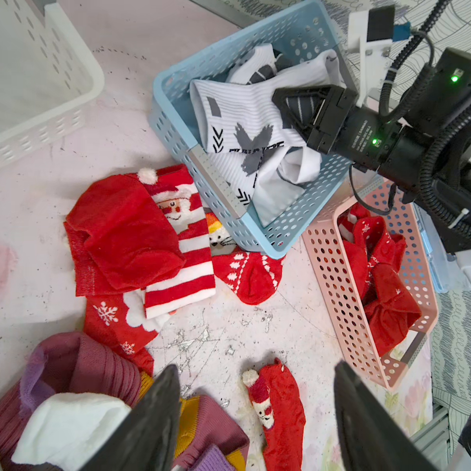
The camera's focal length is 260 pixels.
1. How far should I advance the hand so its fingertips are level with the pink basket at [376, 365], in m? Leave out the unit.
0.213
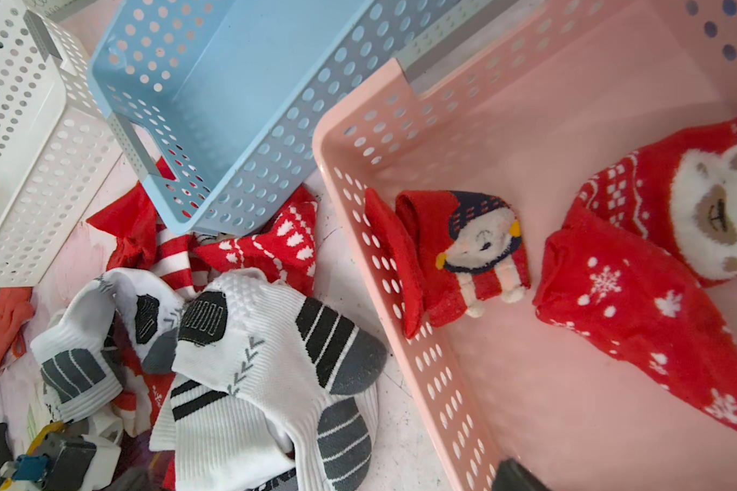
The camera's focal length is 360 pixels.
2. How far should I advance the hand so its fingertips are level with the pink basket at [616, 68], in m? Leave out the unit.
0.189
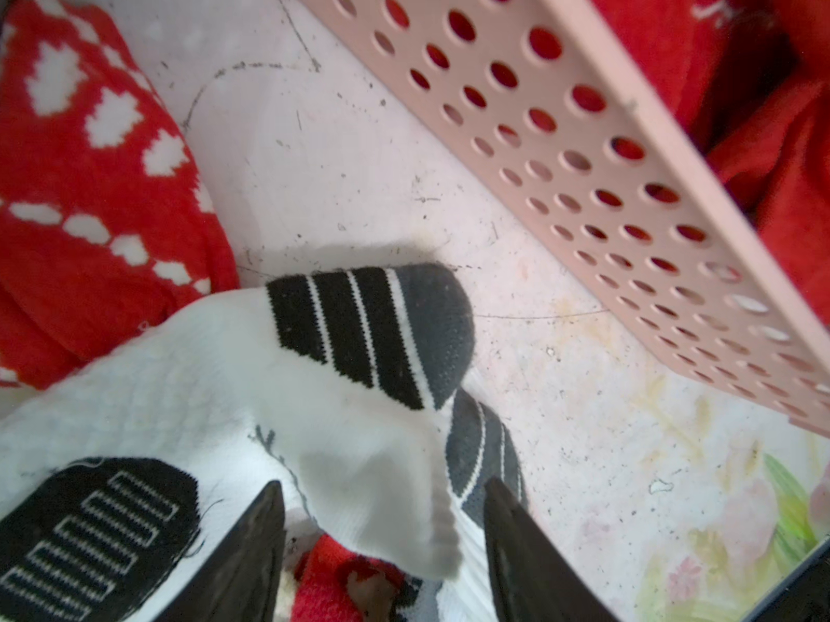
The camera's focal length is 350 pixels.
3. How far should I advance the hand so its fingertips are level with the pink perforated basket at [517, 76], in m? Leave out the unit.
0.034
